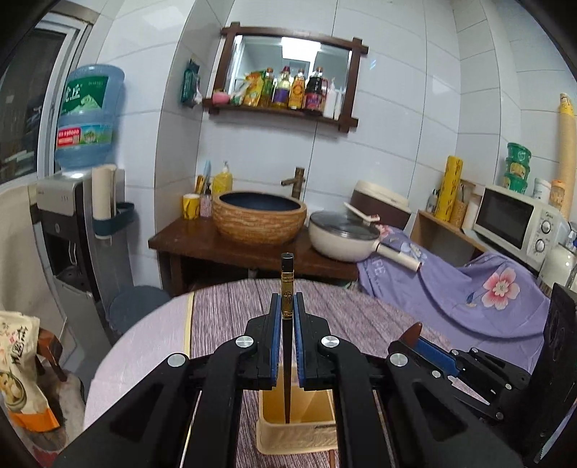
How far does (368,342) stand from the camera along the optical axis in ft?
1.427

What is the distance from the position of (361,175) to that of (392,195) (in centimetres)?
23.5

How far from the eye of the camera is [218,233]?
0.869 meters

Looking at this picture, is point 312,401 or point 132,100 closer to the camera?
point 312,401

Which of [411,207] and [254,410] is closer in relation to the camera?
[254,410]

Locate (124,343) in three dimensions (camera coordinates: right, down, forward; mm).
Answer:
(-310, 193, 302)

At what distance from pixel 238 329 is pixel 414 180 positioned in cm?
119.3

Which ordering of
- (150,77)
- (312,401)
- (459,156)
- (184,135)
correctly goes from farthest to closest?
(459,156) → (184,135) → (150,77) → (312,401)

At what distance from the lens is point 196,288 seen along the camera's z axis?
0.880 metres

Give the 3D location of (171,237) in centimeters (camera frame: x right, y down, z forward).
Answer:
(-44.8, -1.9, 76.7)

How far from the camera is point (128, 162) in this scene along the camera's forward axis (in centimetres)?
66.0

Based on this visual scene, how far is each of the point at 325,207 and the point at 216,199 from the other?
0.589 m

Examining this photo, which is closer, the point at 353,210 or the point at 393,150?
the point at 353,210

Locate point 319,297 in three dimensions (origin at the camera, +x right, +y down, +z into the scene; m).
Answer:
(0.084, 0.147, 0.580)

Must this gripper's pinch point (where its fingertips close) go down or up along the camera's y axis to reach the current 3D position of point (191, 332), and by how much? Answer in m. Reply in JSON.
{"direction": "down", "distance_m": 0.141}

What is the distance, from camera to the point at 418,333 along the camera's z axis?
14.1 cm

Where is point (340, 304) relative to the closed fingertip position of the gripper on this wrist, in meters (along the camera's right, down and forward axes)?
(0.138, 0.130, 0.428)

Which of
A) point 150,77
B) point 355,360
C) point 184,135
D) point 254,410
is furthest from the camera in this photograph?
point 184,135

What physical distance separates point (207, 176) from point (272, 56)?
743 mm

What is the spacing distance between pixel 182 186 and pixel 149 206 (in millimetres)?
247

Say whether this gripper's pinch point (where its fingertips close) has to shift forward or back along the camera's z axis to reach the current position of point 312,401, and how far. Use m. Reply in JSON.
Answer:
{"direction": "forward", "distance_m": 0.089}

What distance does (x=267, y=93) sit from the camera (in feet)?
2.834

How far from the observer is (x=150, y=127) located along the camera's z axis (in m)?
0.617

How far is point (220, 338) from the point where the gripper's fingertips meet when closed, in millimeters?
329

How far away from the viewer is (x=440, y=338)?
44.2 centimetres

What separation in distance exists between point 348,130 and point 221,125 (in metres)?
0.638

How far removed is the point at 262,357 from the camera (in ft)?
0.237
